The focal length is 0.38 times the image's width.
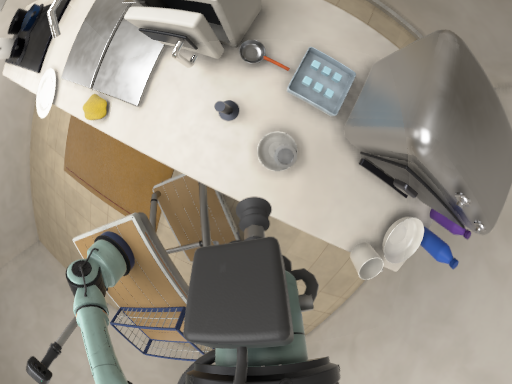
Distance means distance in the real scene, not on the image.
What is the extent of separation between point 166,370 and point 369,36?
3.858m

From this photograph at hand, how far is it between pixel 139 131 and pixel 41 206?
11.417 feet

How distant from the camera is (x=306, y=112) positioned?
1.533 ft

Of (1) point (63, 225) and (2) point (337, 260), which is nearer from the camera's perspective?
(2) point (337, 260)

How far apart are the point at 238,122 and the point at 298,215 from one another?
0.310 m

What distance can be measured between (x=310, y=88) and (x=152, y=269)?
2.458ft

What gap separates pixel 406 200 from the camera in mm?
518

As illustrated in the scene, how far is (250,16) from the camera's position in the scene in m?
0.354

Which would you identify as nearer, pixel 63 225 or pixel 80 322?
pixel 80 322

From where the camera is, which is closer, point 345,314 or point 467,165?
point 467,165

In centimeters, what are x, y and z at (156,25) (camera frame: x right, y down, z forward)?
(-20.1, -33.6, 25.5)

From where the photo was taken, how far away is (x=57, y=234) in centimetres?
192.7

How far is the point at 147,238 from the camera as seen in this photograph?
0.549 m

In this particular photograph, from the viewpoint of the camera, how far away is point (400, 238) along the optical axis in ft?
1.821

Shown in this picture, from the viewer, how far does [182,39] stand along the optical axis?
28.6 cm

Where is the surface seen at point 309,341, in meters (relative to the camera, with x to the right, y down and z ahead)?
(0.685, 1.915, 1.920)

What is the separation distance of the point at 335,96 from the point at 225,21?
12.93 inches

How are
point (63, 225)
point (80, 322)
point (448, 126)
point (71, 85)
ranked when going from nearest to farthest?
point (448, 126) → point (80, 322) → point (71, 85) → point (63, 225)

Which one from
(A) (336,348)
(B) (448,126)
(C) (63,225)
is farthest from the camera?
(C) (63,225)

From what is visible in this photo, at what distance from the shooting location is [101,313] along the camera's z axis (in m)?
0.308

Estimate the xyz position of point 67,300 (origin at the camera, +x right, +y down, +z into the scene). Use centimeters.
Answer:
(-312.5, 179.9, 176.7)

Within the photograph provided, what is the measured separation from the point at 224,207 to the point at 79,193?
6.135 feet

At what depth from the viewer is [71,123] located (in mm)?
1363
